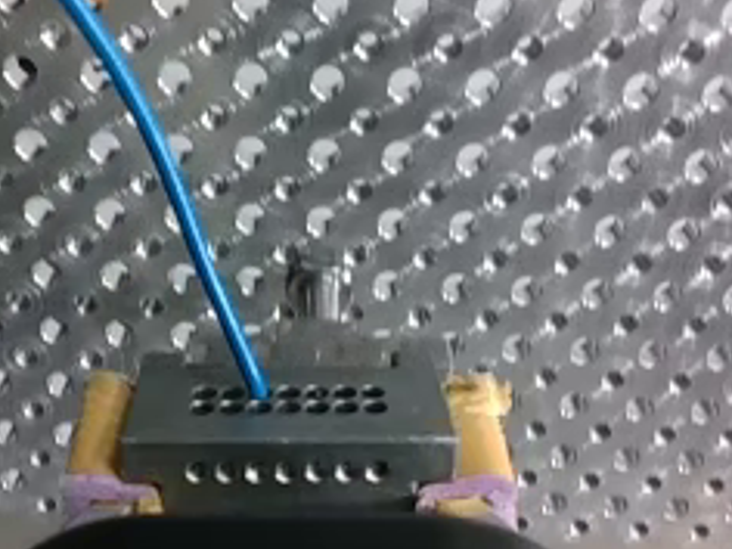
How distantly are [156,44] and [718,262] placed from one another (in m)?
0.17

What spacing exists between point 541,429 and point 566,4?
0.13 metres

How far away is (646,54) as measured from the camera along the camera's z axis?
244mm

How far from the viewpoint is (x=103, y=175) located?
0.25m

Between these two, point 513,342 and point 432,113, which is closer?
point 432,113

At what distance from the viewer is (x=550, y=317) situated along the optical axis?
28.3cm

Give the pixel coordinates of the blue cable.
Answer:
(153, 153)

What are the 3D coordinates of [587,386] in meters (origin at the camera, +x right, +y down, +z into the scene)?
(0.068, 0.034, 0.295)

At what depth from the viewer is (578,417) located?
0.30 meters

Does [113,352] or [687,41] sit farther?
[113,352]

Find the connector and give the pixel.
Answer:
(286, 432)

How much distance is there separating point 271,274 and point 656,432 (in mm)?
133

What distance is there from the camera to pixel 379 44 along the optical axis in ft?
0.79

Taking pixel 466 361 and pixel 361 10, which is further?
pixel 466 361

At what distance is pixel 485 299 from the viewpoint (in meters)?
0.28

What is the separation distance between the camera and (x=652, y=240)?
0.27 metres

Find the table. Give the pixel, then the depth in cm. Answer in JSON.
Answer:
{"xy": [705, 107], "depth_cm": 25.1}

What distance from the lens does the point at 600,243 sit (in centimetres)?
27.1

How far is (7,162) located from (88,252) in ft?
0.11

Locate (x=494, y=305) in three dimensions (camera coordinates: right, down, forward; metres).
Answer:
(0.038, 0.009, 0.279)
